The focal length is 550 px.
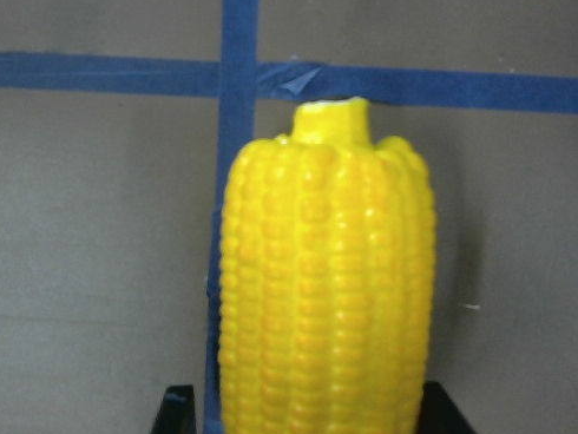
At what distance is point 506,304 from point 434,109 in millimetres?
62

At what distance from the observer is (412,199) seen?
0.409ft

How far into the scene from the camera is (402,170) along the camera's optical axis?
0.126 meters

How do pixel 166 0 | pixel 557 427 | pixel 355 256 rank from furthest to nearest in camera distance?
1. pixel 557 427
2. pixel 166 0
3. pixel 355 256

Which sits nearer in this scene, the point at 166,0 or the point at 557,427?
the point at 166,0

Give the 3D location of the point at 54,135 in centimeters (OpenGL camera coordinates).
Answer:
(-6.7, 2.3, -15.3)

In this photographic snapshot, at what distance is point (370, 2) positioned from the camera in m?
0.152

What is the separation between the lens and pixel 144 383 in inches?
6.46

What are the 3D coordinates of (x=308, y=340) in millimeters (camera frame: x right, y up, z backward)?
(4, -27, -120)

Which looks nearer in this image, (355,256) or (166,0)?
(355,256)

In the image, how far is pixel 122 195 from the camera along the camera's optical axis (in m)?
0.156

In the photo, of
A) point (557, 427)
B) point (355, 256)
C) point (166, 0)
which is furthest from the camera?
point (557, 427)

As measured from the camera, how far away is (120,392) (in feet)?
0.539

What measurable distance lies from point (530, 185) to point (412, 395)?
0.238 ft

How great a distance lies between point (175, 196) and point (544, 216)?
107 millimetres

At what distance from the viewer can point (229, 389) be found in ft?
0.431

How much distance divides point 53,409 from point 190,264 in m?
0.062

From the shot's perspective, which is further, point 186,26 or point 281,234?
point 186,26

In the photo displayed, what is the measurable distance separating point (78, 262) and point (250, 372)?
0.066 meters

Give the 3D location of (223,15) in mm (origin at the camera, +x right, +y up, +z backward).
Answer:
(-18, 56, -150)

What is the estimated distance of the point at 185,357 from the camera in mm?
164

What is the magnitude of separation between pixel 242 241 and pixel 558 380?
11.2 centimetres

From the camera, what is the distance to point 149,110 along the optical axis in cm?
15.3
